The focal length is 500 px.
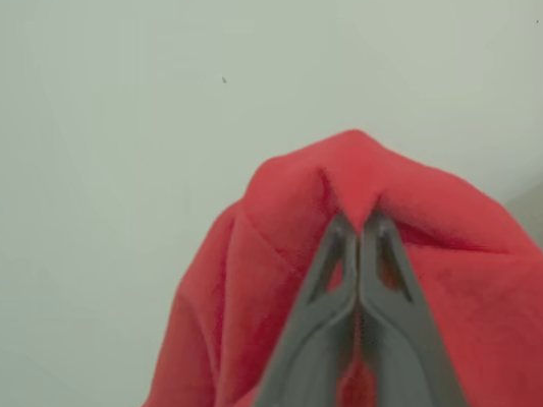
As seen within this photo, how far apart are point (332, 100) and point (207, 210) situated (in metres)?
0.216

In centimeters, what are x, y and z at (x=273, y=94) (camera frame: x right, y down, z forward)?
(0.5, -13.4, 61.5)

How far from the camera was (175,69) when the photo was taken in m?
0.560

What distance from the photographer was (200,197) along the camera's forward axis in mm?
605

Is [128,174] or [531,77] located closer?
[128,174]

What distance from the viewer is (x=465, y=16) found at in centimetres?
71.1

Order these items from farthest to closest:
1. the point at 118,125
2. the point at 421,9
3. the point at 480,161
the point at 480,161
the point at 421,9
the point at 118,125

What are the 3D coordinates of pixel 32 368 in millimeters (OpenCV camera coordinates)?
(-254, 178, 567)

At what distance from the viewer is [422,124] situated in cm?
72.8

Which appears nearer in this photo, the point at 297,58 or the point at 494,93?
the point at 297,58

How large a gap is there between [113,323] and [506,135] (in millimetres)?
678

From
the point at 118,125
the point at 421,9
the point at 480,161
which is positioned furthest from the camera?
the point at 480,161

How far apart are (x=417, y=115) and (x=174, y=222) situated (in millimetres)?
382

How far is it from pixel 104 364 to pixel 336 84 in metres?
0.444

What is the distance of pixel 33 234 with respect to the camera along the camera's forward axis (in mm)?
539

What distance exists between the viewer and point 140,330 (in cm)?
61.0

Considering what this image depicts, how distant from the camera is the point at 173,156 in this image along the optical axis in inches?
22.87

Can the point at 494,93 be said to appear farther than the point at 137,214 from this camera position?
Yes

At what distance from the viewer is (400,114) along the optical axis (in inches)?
27.74

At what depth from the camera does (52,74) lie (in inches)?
20.19

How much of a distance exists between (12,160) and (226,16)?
0.264 meters

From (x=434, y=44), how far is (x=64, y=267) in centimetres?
56.3

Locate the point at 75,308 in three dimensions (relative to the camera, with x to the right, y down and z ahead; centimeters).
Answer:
(-20.9, 11.5, 57.2)
